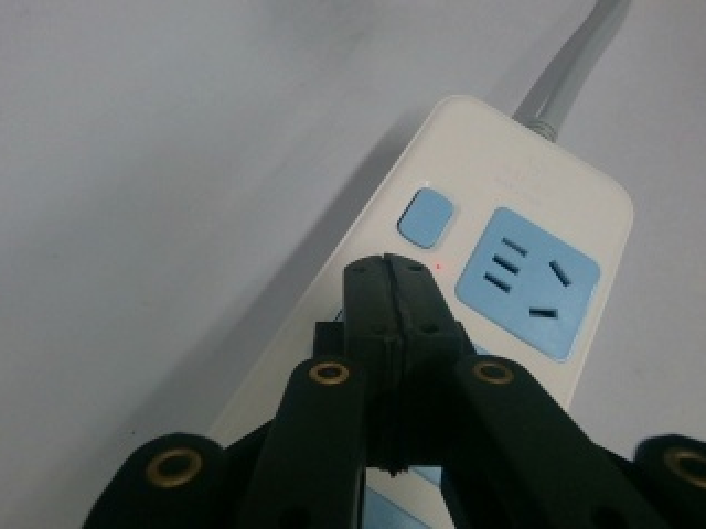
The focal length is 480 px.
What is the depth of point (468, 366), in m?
0.073
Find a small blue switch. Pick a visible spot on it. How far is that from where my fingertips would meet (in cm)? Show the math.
Where the fingertips would meet: pixel (378, 296), depth ≈ 11.4 cm
Small blue switch: pixel (429, 210), depth ≈ 13.3 cm
Ahead = object depth − fingertip depth = 13.3 − 11.4 = 1.9 cm
Right of the fingertips ≈ 1.6 cm
Down from the fingertips ≈ -2.3 cm
Distance = √(ahead² + right² + down²) = √(1.9² + 1.6² + (-2.3)²) = 3.4 cm
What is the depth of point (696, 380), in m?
0.160
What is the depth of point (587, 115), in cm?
20.0
